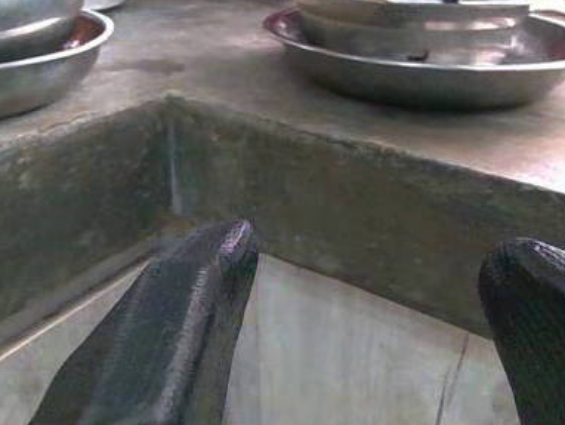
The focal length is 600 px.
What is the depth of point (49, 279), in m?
0.271
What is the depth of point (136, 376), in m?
0.061
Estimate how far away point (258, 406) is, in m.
0.410
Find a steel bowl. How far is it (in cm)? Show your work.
Pixel: (413, 27)
Edges: (299, 7), (521, 22)
Span in pixels = sqrt((521 - 299)**2 + (22 - 7)**2) = 223 px
Actual span ~ 11.8 cm
Depth = focal length * actual span / span in pixels = 600 * 11.8 / 223 = 31.7 cm
